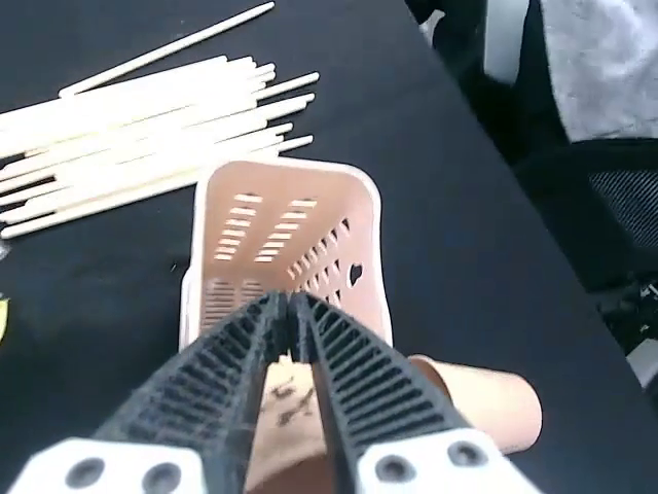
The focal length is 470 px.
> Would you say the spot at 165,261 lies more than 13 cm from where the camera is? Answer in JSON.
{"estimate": true}
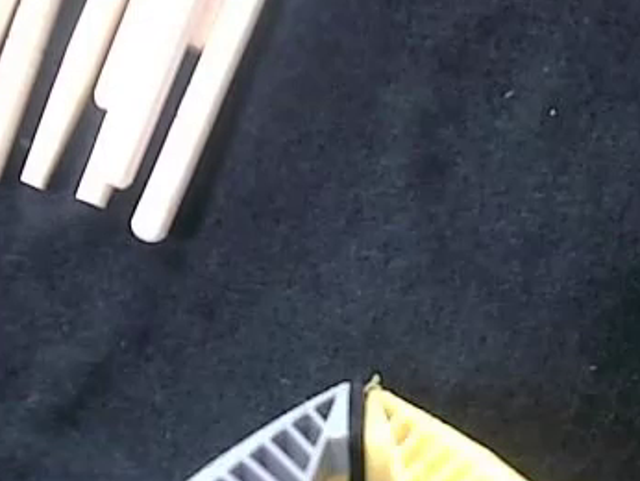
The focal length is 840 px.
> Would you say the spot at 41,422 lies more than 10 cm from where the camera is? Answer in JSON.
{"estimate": true}
